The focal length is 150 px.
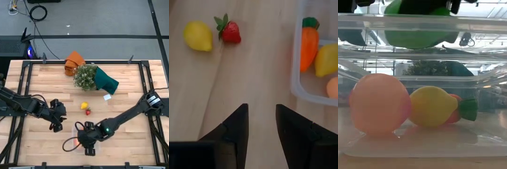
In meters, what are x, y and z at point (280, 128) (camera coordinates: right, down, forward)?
(0.017, 0.028, 0.096)

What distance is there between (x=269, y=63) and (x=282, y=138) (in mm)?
194

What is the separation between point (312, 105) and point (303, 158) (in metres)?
0.210

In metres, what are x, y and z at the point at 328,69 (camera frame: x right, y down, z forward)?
(0.114, -0.023, 0.234)

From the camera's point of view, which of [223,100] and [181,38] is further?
[181,38]

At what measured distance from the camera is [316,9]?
30.2 centimetres

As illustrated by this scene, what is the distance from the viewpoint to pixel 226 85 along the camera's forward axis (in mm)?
252

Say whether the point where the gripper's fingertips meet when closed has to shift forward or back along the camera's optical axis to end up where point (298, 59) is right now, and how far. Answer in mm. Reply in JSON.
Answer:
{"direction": "forward", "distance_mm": 97}

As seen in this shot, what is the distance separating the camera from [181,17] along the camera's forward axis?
0.280 meters

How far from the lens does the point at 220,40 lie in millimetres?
274

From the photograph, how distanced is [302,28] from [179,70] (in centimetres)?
20.4

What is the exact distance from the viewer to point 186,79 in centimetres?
24.7

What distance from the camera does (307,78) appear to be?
26.6 cm

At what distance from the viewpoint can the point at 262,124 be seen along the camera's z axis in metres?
0.241

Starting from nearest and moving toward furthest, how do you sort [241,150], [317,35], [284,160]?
1. [241,150]
2. [284,160]
3. [317,35]

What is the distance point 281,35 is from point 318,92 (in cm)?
12.5

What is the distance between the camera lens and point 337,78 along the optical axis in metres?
0.231

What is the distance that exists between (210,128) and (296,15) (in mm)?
269

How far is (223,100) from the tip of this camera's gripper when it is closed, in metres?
0.145

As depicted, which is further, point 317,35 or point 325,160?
point 317,35

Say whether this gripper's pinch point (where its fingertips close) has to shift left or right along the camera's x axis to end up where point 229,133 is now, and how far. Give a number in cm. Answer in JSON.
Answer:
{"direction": "left", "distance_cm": 1.7}

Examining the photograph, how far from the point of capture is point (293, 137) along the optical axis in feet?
0.248

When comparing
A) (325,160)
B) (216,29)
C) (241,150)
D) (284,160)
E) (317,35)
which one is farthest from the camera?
(216,29)

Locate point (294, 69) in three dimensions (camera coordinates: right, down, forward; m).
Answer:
(0.053, -0.020, 0.203)

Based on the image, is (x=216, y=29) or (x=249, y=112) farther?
(x=216, y=29)

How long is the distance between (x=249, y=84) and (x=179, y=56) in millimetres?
131

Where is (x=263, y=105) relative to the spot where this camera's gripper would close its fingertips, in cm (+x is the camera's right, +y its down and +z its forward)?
(0.9, 1.3, 14.0)
